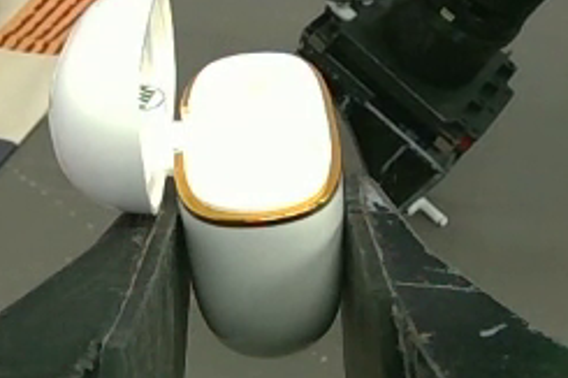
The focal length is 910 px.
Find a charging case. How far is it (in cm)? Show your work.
Position in the image: (251, 151)
Opposite edges: (85, 14), (340, 281)
Apparent span = √((340 − 85)² + (281 − 14)²) = 369 px
Physical span ≈ 5.2 cm
Distance = focal length × physical span / apparent span = 910 × 5.2 / 369 = 12.8 cm
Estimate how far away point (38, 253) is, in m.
0.497
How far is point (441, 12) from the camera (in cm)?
41.1
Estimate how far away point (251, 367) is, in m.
0.436
